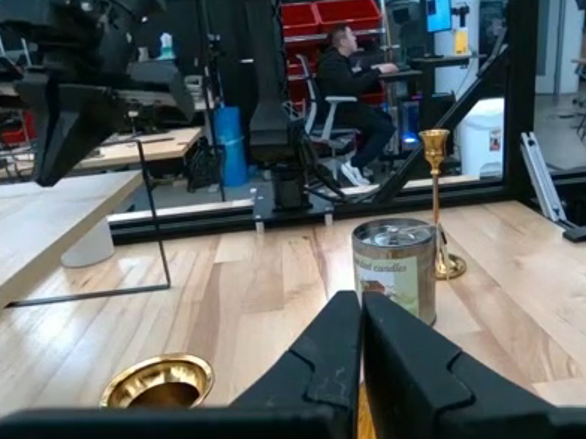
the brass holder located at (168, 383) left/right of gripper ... left
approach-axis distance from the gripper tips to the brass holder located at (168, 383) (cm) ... 19.9
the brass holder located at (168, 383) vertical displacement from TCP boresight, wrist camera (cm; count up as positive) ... -16.9
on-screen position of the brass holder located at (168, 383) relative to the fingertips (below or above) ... below
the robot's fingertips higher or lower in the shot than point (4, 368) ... higher
